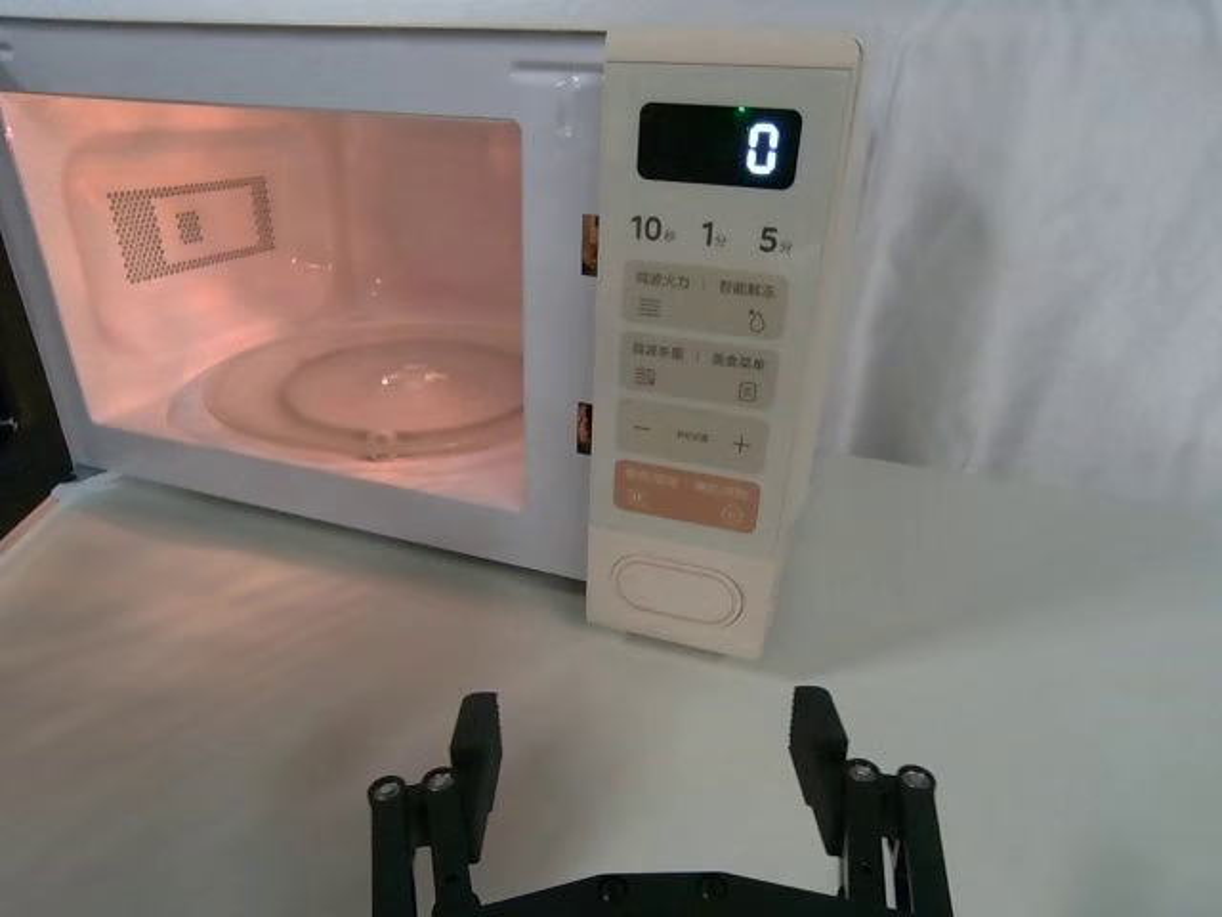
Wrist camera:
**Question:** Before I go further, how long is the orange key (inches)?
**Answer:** ~2.3 inches.

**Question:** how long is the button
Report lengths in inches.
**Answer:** ~2.3 inches.

